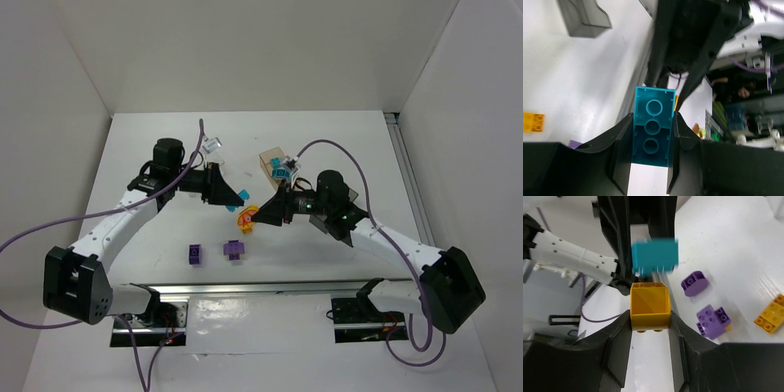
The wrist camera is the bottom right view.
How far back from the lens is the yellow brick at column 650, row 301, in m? The yellow brick at column 650, row 301 sits about 0.135 m away.
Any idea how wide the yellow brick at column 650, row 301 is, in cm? It's about 3.3 cm across.
